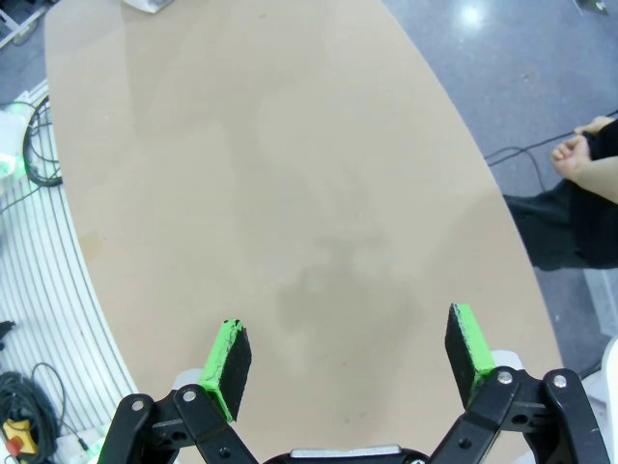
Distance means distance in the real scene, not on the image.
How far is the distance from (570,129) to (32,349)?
2135 mm

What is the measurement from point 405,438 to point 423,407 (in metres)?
0.053

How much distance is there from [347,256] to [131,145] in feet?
1.156

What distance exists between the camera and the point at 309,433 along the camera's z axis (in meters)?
0.430

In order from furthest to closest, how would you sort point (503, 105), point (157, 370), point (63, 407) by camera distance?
point (503, 105), point (63, 407), point (157, 370)

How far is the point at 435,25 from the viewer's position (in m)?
1.326

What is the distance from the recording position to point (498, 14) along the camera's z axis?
1340 millimetres

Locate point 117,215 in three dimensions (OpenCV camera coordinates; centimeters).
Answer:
(-27.7, -3.4, 45.1)

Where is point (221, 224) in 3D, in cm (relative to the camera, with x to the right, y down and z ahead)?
(-11.7, -1.9, 45.4)

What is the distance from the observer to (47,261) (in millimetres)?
568

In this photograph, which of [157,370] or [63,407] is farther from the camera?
[63,407]

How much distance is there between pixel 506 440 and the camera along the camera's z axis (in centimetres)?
43.3

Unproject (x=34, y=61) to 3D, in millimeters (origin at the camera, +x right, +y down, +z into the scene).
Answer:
(-1427, -918, 1226)

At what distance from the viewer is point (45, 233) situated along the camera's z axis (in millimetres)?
574

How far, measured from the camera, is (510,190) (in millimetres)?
1266

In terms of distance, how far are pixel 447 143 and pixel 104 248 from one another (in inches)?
20.57

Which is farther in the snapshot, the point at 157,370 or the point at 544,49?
the point at 544,49

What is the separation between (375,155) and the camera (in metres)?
0.468

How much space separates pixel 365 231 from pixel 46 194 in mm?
643

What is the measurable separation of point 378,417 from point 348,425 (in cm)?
4.3

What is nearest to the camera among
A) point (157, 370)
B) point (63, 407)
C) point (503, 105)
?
point (157, 370)

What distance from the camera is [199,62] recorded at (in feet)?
1.562

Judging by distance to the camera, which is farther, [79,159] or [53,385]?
[53,385]
